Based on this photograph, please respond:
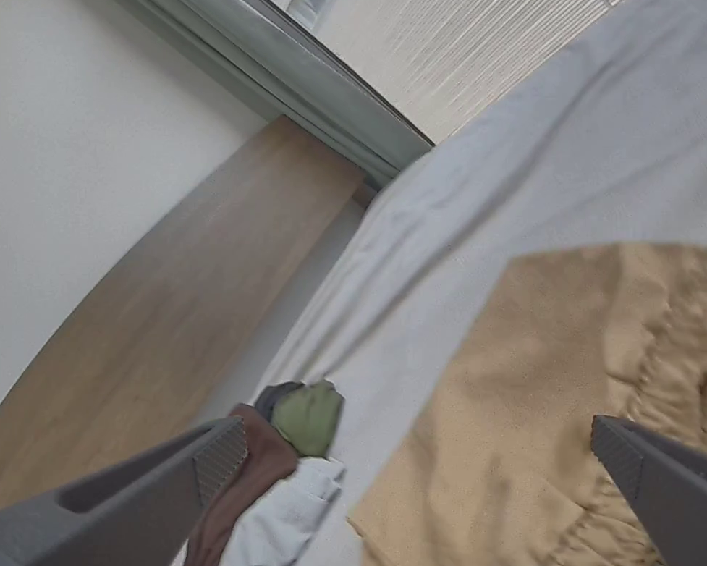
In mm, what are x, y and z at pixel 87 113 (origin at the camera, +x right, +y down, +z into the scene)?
(-885, -508, 1025)

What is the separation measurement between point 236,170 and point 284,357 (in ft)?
2.03

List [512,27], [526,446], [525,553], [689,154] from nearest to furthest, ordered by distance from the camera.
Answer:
[525,553] < [526,446] < [689,154] < [512,27]

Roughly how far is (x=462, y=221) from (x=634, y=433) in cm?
45.8

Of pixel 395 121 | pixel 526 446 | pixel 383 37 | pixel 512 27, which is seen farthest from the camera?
pixel 395 121

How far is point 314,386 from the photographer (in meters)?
0.50

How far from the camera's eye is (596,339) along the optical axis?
17.3 centimetres

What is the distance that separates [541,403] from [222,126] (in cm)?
135.5

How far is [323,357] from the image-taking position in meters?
0.65

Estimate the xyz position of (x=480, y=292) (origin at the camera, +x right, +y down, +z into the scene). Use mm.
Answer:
(125, 11, 359)

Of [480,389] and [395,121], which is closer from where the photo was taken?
[480,389]

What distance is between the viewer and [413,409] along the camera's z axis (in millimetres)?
337

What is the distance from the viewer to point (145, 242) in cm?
96.6

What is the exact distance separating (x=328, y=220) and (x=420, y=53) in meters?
0.60

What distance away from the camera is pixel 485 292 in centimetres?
34.7

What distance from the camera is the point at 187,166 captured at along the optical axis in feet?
3.75

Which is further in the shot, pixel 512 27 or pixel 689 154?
pixel 512 27

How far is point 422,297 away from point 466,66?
2.741 ft

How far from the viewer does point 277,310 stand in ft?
3.58

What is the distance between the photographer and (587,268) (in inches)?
8.01

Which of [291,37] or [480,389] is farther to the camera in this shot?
[291,37]

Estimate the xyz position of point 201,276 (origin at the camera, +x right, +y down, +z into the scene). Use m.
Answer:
(-0.410, -0.011, 0.996)

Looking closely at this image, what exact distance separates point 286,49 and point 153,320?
2.867 ft
